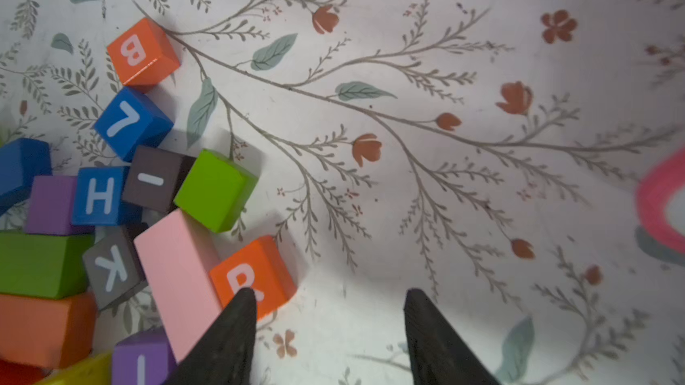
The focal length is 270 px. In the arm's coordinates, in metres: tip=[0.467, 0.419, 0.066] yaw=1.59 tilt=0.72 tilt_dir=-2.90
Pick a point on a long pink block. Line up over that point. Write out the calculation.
Long pink block: pixel (178, 271)
Going straight down, the gripper lands at: (346, 285)
Error right in the picture: about -0.080 m
Error up in the picture: about 0.006 m
Picture right, in the arm's axes = (cos(yaw), sin(yaw)) = (cos(1.59), sin(1.59)) = (-0.019, 1.000)
Picture up, in the arm's axes = (-sin(yaw), cos(yaw)) = (-1.000, -0.019)
Move = error right * picture right + error up * picture up = -0.080 * (-0.019, 1.000) + 0.006 * (-1.000, -0.019) = (-0.004, -0.080) m
Goal = tip + move = (0.467, 0.419) + (-0.004, -0.080) = (0.463, 0.339) m
Length of the move = sqrt((-0.004)^2 + (-0.080)^2) = 0.080 m
Lined up already (within 0.02 m)? 0.080 >= 0.02, so no
